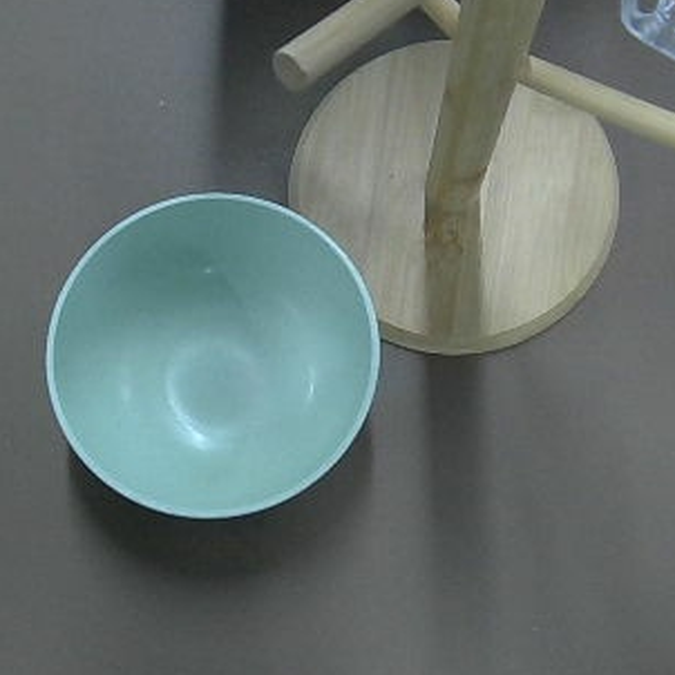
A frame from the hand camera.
(1) Before grasping, the arm should get the green bowl seen at 215,345 into the image centre. Should the camera yaw right or left? Return JSON.
Solution: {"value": "left"}
(2) Swinging the camera left or right: which one points it more away from the wooden stand seen at 468,191? Return JSON.
Solution: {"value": "left"}
